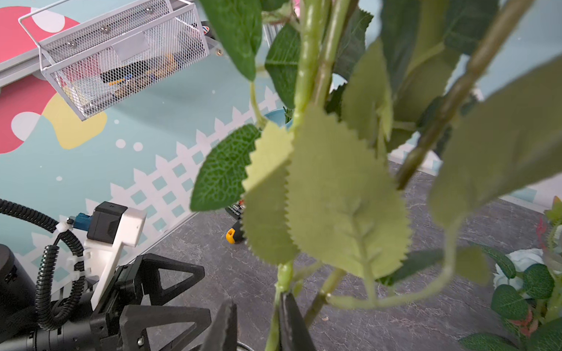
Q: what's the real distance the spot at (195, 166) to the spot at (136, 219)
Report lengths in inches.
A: 17.5 in.
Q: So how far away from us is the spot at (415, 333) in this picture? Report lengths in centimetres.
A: 33.4 cm.
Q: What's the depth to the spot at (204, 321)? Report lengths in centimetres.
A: 23.5 cm.
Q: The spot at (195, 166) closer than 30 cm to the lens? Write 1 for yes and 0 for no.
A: 0
